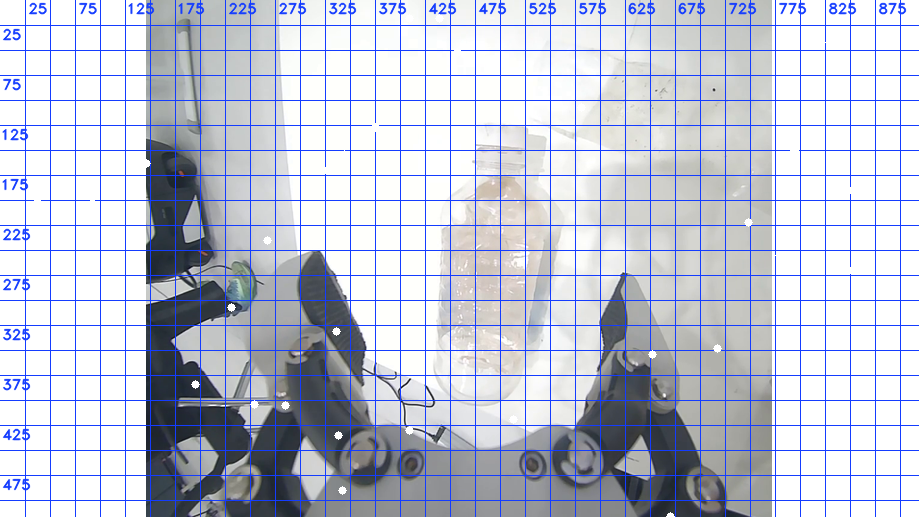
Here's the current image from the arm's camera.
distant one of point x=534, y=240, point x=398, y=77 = point x=398, y=77
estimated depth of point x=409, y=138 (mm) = 223
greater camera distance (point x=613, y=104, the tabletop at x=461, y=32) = tabletop at x=461, y=32
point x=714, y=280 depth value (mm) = 160
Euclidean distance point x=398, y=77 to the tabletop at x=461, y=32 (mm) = 55
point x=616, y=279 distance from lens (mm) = 186
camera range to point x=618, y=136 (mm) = 162
